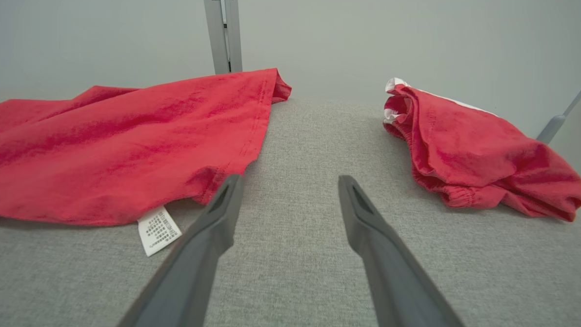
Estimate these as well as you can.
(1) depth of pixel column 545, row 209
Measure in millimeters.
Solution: 204 mm
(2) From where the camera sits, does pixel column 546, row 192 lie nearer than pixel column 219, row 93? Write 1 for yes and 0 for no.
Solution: 1
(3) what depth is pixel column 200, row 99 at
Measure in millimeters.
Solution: 288 mm
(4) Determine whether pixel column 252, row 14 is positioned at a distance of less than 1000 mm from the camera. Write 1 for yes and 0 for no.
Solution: 1
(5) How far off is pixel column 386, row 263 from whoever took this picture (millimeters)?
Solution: 69 mm
